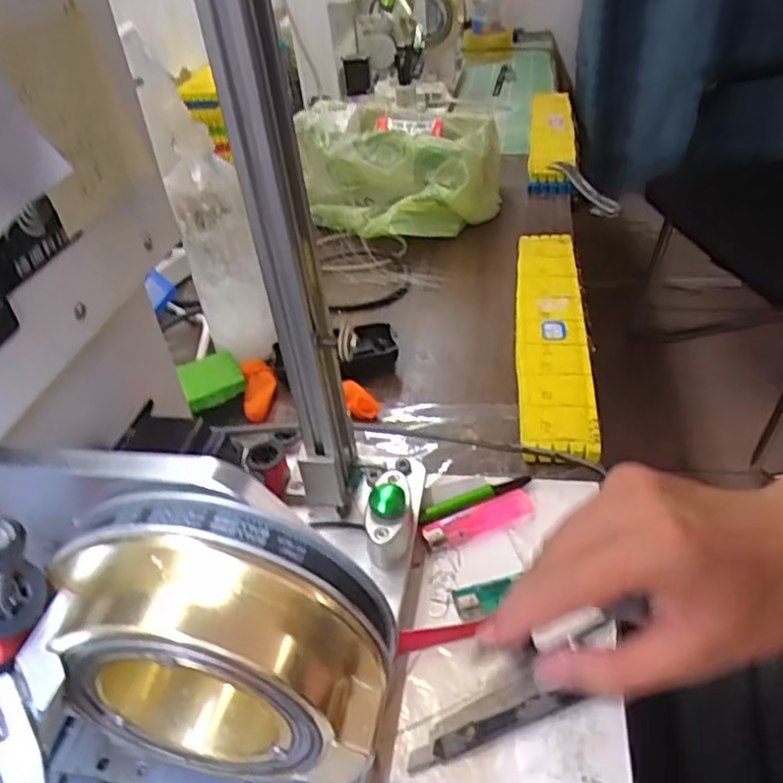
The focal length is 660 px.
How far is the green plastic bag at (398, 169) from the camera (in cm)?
81.5
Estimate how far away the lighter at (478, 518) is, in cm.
45.7
